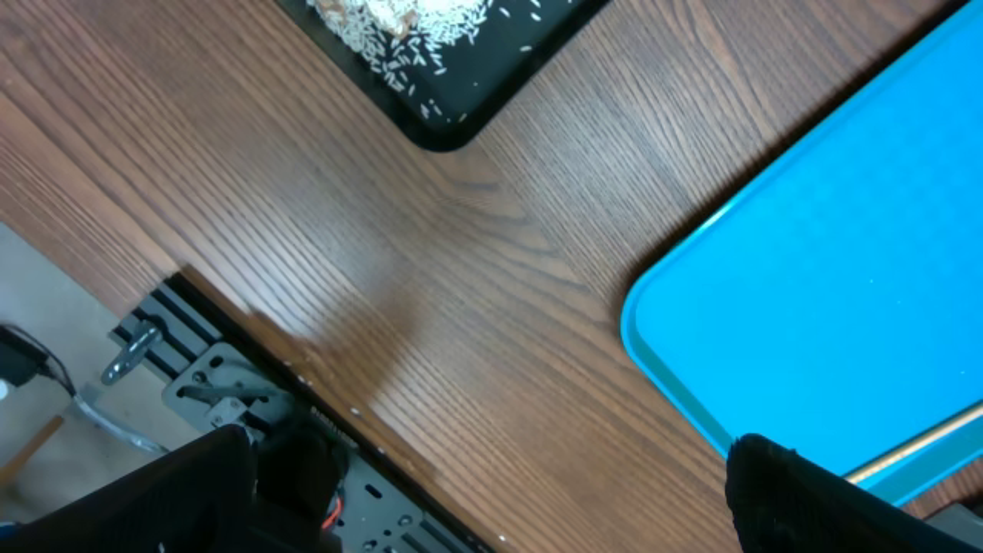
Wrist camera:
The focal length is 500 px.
TCP to the black tray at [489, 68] along tool axis (centimeters) ... 26
wrist frame vert delta from the gripper axis to the black tray (centimeters) ... 5 up
